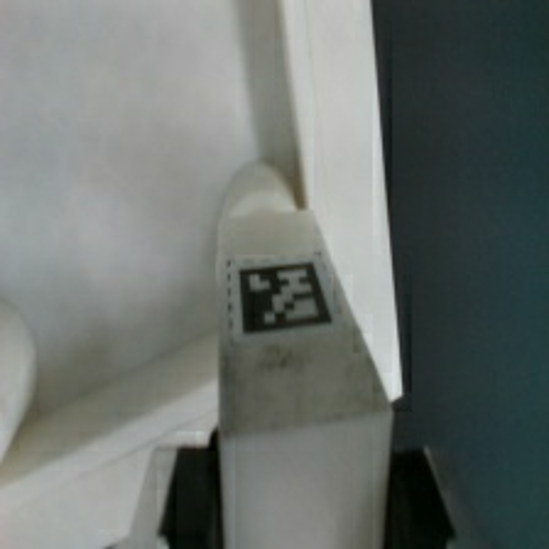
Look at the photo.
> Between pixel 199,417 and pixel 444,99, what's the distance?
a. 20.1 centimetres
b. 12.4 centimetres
b.
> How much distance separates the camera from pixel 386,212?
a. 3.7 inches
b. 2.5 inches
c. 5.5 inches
c.
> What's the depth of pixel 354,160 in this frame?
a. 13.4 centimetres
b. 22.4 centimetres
a.
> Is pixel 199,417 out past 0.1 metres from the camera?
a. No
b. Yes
b.
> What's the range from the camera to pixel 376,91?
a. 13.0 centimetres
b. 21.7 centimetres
a.
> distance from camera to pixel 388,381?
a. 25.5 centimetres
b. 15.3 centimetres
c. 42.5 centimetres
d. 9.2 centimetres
b.
